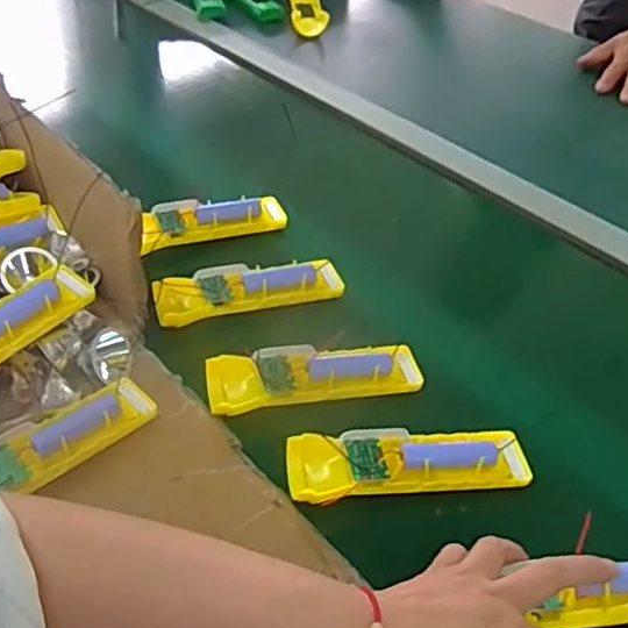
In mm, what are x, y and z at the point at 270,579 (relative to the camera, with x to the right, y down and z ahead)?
(-21, 127, 330)

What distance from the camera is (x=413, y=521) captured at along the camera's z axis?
0.481 m

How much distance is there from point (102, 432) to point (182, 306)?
0.142m

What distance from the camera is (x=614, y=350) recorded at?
61.8 cm

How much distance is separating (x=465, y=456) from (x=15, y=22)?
49.63 inches

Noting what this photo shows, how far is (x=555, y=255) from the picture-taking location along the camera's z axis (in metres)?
0.685

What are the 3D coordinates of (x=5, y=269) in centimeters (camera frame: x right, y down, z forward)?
(-23.0, -3.3, 51.4)

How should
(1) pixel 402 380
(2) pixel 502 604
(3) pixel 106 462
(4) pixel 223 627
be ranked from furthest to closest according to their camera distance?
1. (1) pixel 402 380
2. (3) pixel 106 462
3. (2) pixel 502 604
4. (4) pixel 223 627

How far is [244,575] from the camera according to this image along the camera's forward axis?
32.9 centimetres

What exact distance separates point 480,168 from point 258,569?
54.9 cm

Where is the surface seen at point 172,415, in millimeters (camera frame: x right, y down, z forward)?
(-102, 73, 499)

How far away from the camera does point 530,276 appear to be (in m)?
0.678

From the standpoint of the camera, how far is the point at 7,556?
268 mm

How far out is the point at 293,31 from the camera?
0.978 meters

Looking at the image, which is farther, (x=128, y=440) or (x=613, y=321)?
(x=613, y=321)

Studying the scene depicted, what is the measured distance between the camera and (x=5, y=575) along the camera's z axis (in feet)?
0.882

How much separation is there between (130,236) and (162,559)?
256 mm

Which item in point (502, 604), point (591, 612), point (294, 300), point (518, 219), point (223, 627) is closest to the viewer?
point (223, 627)

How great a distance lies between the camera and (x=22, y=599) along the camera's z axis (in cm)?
27.2

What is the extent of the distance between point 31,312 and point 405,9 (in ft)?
2.783

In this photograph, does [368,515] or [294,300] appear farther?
[294,300]

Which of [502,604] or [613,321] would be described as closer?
[502,604]

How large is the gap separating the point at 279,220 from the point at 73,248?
0.701ft
